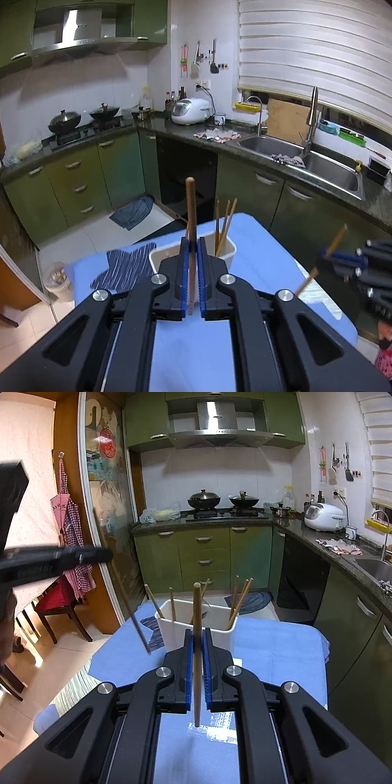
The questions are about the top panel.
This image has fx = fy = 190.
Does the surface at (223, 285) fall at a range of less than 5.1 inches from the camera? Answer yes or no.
Yes.
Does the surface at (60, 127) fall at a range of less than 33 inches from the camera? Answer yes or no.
No.
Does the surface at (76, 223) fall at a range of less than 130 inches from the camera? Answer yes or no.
Yes.
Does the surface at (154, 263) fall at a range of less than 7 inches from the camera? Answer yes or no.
No.
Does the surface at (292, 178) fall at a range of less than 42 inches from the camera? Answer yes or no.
Yes.
